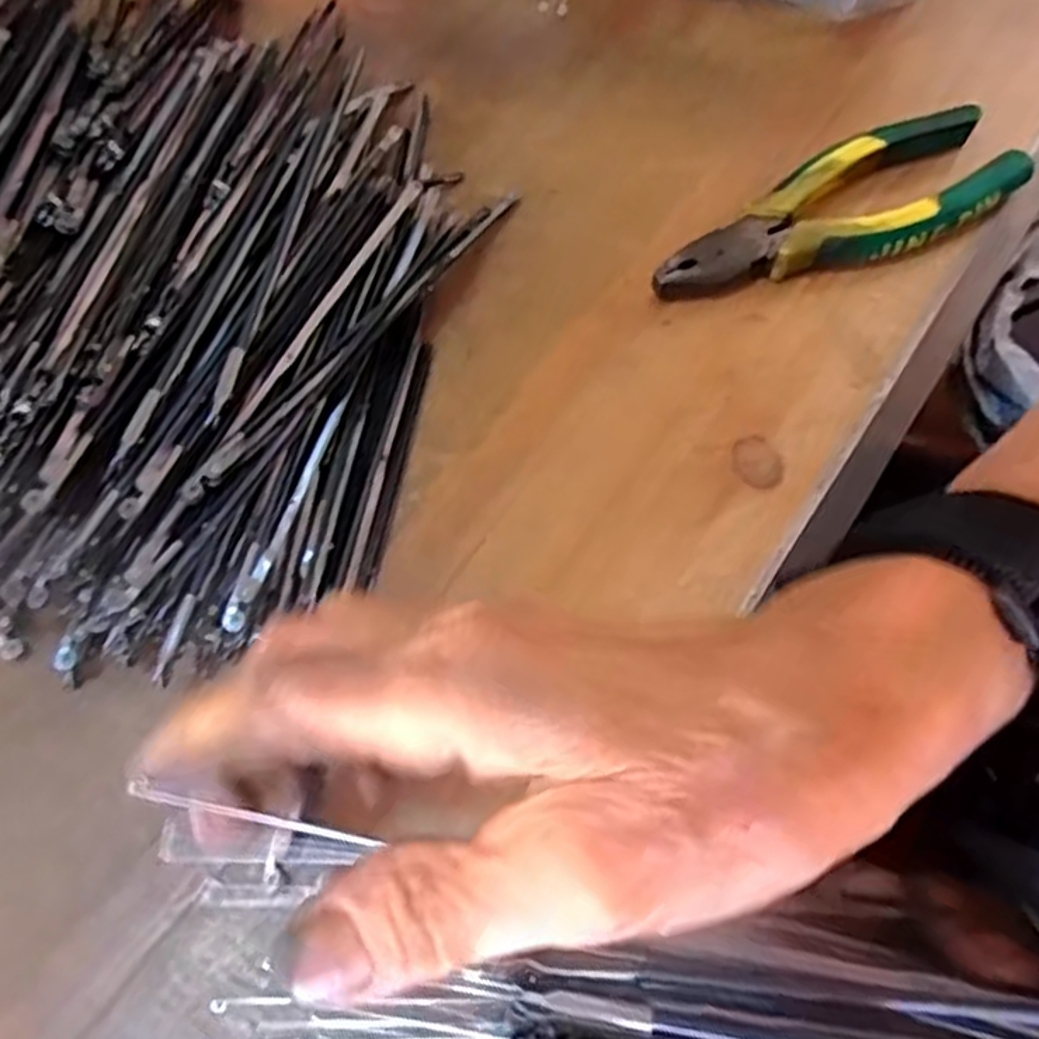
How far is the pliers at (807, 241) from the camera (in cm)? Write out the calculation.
Opposite edges: (651, 286), (1019, 149)
Real span across the view ≈ 15.5 cm
Apparent span = sqrt((1019 - 651)^2 + (286 - 149)^2) = 393 px
Focal length ≈ 900 px
Depth = focal length * real span / apparent span = 900 * 15.5 / 393 = 35.5 cm
